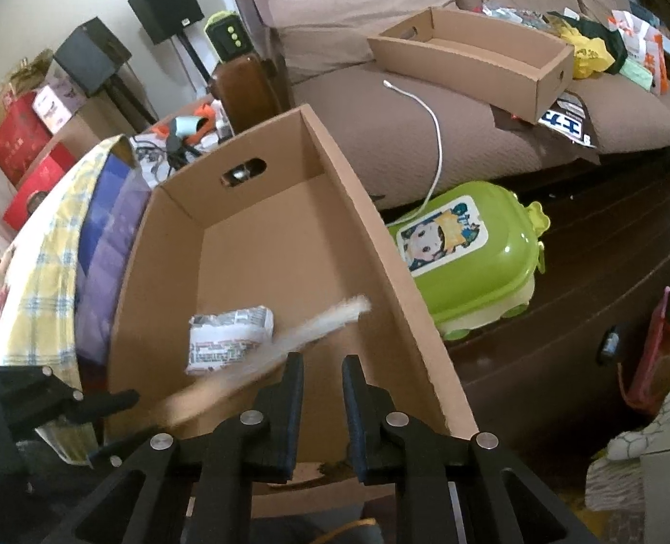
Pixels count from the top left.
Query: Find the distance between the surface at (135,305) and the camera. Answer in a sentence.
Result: From the lens, the surface at (135,305) is about 9.4 in away.
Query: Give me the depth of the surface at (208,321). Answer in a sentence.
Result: The camera sees the surface at (208,321) at a depth of 10.6 in.
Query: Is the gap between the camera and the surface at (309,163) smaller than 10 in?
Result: no
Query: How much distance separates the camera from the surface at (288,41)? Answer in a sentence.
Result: The distance from the camera to the surface at (288,41) comes out to 22.0 in.
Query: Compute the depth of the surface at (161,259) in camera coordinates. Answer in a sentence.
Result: The depth at the surface at (161,259) is 12.0 in.
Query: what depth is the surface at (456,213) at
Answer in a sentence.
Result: Judging by eye, the surface at (456,213) is 16.4 in from the camera.
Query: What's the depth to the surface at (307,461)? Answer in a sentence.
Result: The surface at (307,461) lies at roughly 8.2 in from the camera.
